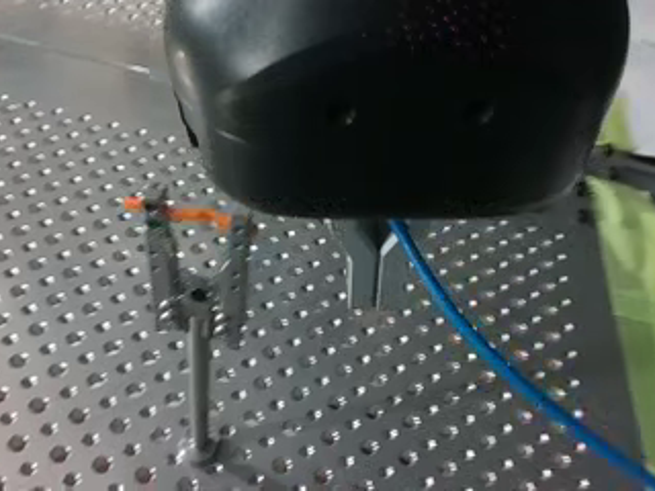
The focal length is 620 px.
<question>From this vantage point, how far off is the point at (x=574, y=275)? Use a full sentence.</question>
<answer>The camera is separated from the point at (x=574, y=275) by 41.2 cm.</answer>
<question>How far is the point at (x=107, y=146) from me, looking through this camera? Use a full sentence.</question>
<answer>The point at (x=107, y=146) lies at roughly 42.5 cm from the camera.</answer>
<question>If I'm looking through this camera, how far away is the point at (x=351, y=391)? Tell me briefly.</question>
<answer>The point at (x=351, y=391) is at a depth of 33.0 cm.</answer>
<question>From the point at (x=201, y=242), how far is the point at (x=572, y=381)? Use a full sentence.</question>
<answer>distance from the point at (x=201, y=242) to the point at (x=572, y=381) is roughly 23.4 cm</answer>
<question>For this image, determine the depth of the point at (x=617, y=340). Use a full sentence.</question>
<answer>The photo places the point at (x=617, y=340) at a depth of 38.1 cm.</answer>
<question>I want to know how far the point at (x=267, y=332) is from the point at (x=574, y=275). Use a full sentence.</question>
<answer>In the real scene, the point at (x=267, y=332) and the point at (x=574, y=275) are separated by 21.0 cm, point to point.</answer>
